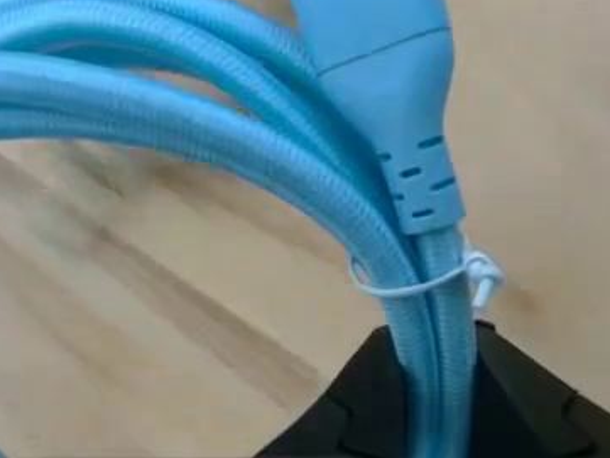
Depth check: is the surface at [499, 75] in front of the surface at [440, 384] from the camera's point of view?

no

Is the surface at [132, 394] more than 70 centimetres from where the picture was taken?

no

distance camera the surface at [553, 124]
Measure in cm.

19.5

